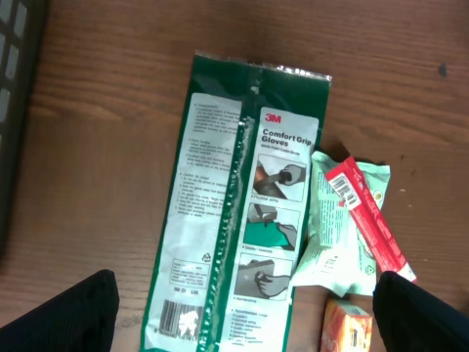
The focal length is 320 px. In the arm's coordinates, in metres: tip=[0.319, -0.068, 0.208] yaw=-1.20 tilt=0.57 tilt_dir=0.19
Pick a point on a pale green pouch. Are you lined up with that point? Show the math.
Pale green pouch: at (337, 263)
Spot straight below the gripper: (217, 235)
Offset right in the image ≈ 0.108 m
Offset up in the image ≈ -0.024 m
Image right, in the arm's axes = (cos(yaw), sin(yaw)) = (cos(-1.20), sin(-1.20)) = (0.362, -0.932)
Image up, in the arm's axes = (-sin(yaw), cos(yaw)) = (0.932, 0.362)
Move = offset right × image right + offset up × image up = 0.108 × (0.362, -0.932) + (-0.024) × (0.932, 0.362) = (0.017, -0.109) m
Target = tip + move = (0.319, -0.068) + (0.017, -0.109) = (0.336, -0.177) m
Length of the move = √(0.017² + (-0.109)²) = 0.110 m
Lined up (within 0.02 m)? 0.110 ≥ 0.02, so no
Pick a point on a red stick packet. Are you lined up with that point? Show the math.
Red stick packet: at (346, 180)
Spot straight below the gripper: (217, 235)
Offset right in the image ≈ 0.113 m
Offset up in the image ≈ 0.051 m
Image right, in the arm's axes = (cos(yaw), sin(yaw)) = (cos(-1.20), sin(-1.20)) = (0.362, -0.932)
Image up, in the arm's axes = (-sin(yaw), cos(yaw)) = (0.932, 0.362)
Move = offset right × image right + offset up × image up = 0.113 × (0.362, -0.932) + 0.051 × (0.932, 0.362) = (0.088, -0.087) m
Target = tip + move = (0.319, -0.068) + (0.088, -0.087) = (0.407, -0.155) m
Length of the move = √(0.088² + (-0.087)²) = 0.124 m
Lined up (within 0.02 m)? 0.124 ≥ 0.02, so no
